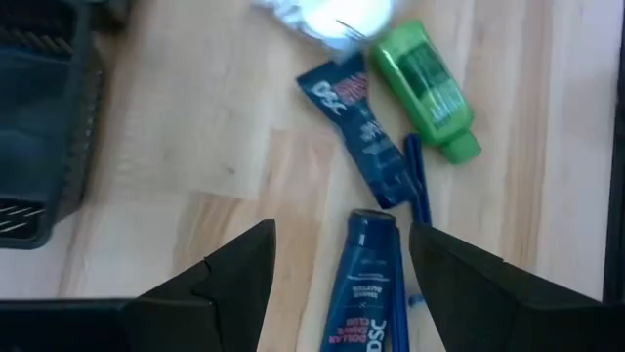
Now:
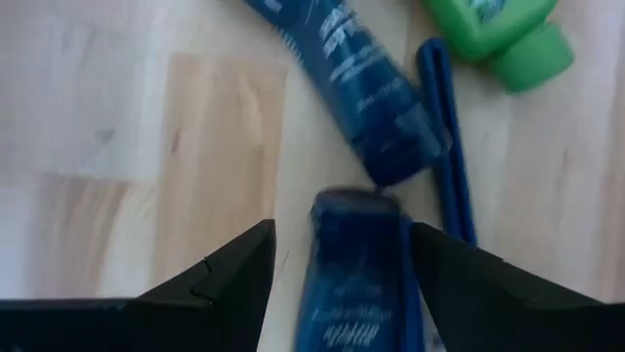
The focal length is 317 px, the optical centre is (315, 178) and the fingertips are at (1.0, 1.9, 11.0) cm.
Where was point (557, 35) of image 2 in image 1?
[473, 139]
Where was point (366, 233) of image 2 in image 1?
[380, 231]
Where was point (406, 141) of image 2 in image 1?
[399, 187]
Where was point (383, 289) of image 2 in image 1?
[386, 263]
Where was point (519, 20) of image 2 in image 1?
[454, 130]
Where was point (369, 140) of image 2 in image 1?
[382, 184]
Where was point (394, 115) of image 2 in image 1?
[394, 173]
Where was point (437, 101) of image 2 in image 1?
[414, 165]
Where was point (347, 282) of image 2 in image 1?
[366, 257]
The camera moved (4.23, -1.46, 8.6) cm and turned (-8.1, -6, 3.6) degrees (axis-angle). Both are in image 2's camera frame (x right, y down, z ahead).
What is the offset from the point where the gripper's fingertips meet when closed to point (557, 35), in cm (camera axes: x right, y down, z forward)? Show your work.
Same point in image 1: (473, 139)
Lens distortion: small
Without the rotation = (473, 139) rotated by (8.1, 6, -3.6) degrees = (518, 76)
Shift in y = 76 - 35 = 41 px
Pixels from centre = 76 - 178 = -102 px
Depth = (focal length * move down - pixels from centre * move ahead) / shift = (317 * (-1.46) - (-102) * 8.6) / 41 = (-462.82 - (-877.2)) / 41 = 414.38 / 41 = 10.1 cm
Right of the camera = (x - centre x) * depth / focal length = (557 - 315) * 10.1 / 317 = 7.7 cm
Down from the camera = (y - centre y) * depth / focal length = (35 - 178) * 10.1 / 317 = -4.6 cm
From the fingertips = (right, down, depth) - fingertips = (7.7, -4.6, 10.1) - (1.0, 1.9, 11.0) = (6.7, -6.5, -0.9) cm
Is that point where the fingertips would close? no
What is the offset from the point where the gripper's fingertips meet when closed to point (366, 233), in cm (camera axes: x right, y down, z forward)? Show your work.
Same point in image 1: (380, 231)
Lens distortion: small
Without the rotation = (380, 231) rotated by (8.1, 6, -3.6) degrees = (416, 181)
Shift in y = 181 - 233 = -52 px
Pixels from centre = 181 - 178 = 3 px
Depth = (focal length * move down - pixels from centre * move ahead) / shift = (317 * (-1.46) - 3 * 8.6) / (-52) = (-462.82 - 25.8) / (-52) = -488.62 / (-52) = 9.4 cm
Right of the camera = (x - centre x) * depth / focal length = (366 - 315) * 9.4 / 317 = 1.5 cm
Down from the camera = (y - centre y) * depth / focal length = (233 - 178) * 9.4 / 317 = 1.6 cm
From the fingertips = (right, down, depth) - fingertips = (1.5, 1.6, 9.4) - (1.0, 1.9, 11.0) = (0.5, -0.3, -1.6) cm
Is that point where the fingertips would close? yes
